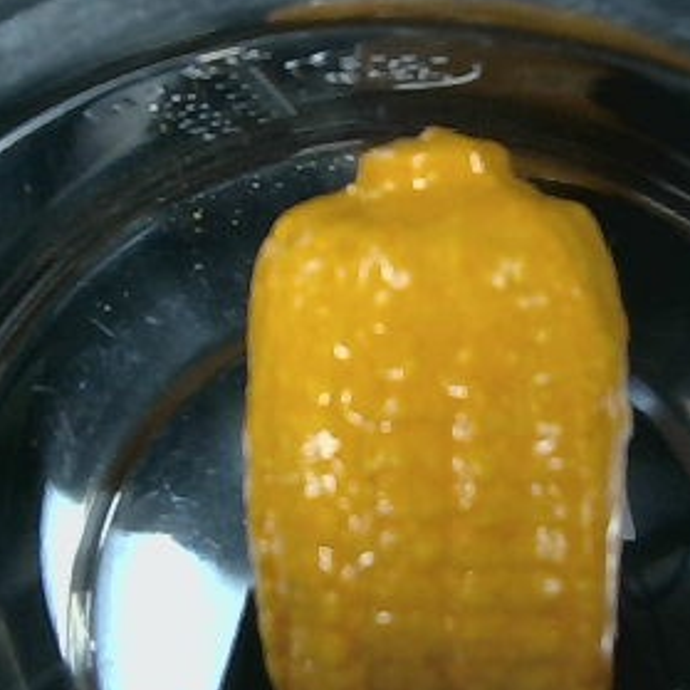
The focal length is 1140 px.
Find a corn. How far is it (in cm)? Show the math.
Location: (441, 416)
Edge pixels: (248, 481), (619, 481)
Size in pixels = 619 − 248 = 371 px
True size ≈ 4.0 cm
Depth = focal length × true size ÷ size in pixels = 1140 × 4.0 ÷ 371 = 12.3 cm
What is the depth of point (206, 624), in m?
0.227
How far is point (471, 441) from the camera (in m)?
0.119
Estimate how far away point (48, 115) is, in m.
0.170
